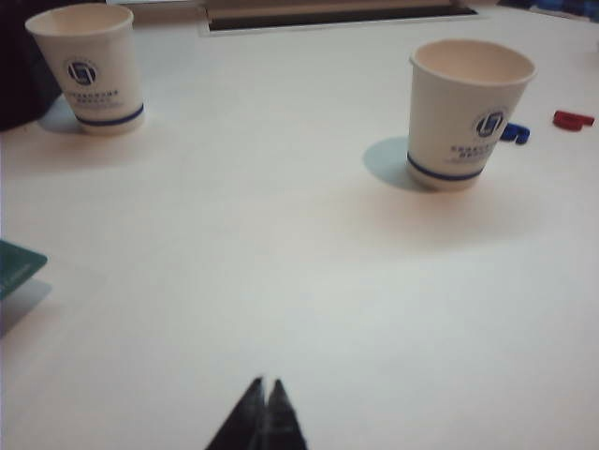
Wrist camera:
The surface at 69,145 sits 343 millimetres from the camera.
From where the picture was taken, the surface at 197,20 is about 568 millimetres away.
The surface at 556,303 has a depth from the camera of 233 millimetres.
